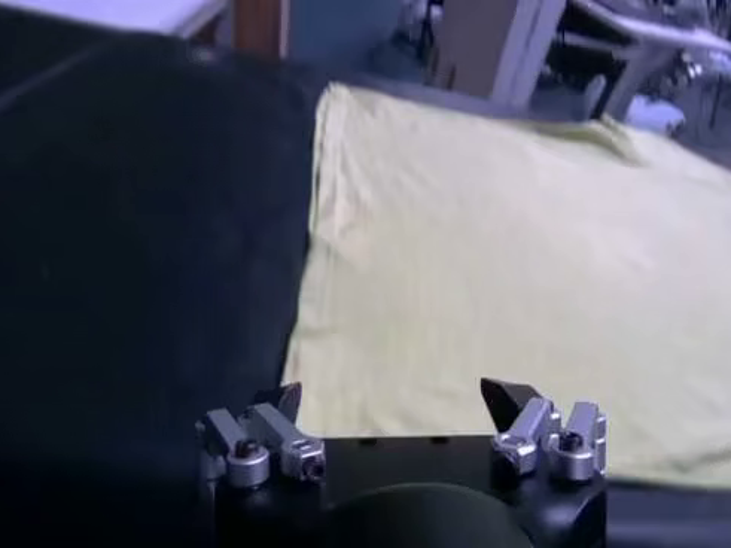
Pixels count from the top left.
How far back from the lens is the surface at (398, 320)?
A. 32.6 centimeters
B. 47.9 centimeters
A.
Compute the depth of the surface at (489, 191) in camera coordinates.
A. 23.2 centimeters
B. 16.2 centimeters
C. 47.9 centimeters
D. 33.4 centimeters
C.
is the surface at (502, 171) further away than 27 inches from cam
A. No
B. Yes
A.
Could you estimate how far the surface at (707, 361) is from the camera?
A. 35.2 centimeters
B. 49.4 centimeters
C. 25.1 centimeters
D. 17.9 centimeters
A.
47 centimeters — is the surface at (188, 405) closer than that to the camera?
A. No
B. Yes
B.
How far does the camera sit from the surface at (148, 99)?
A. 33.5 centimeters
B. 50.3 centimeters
B.
